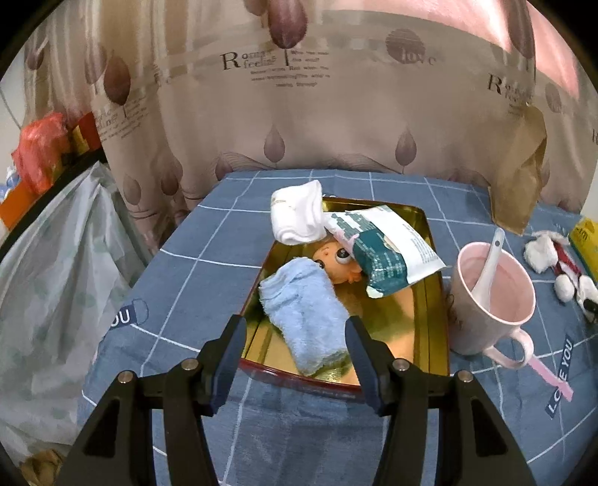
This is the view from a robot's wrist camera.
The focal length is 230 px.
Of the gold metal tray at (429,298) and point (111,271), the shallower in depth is the gold metal tray at (429,298).
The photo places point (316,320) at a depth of 185 millimeters.
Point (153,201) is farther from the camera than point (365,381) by 458 millimeters.
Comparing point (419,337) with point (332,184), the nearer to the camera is point (419,337).
